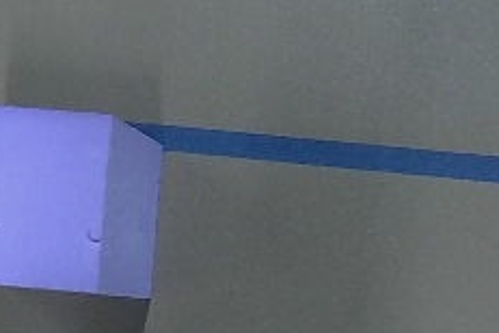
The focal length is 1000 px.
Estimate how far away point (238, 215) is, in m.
0.39
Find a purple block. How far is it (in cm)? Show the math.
Position in the image: (39, 202)
Opposite edges: (35, 287), (51, 111)
Apparent size = √((51 - 35)² + (287 - 111)²) = 177 px
Real size ≈ 6.0 cm
Depth = focal length · real size / apparent size = 1000 · 6.0 / 177 = 33.9 cm
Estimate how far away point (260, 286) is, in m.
0.39
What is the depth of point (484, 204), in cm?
38.5
